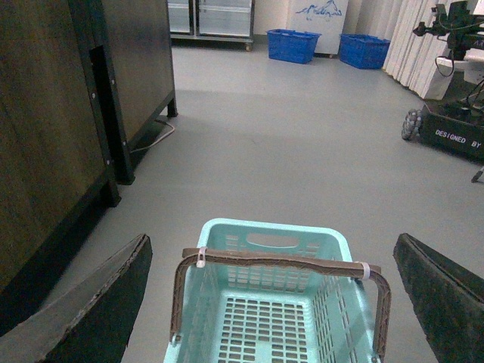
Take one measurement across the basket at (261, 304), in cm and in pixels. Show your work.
Physical span ≈ 28.4 cm
Edge pixels: (174, 291), (389, 291)
Span in the image = 389 - 174 = 215 px
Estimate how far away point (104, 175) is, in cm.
94.4
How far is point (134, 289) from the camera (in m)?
0.088
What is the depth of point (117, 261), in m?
0.081
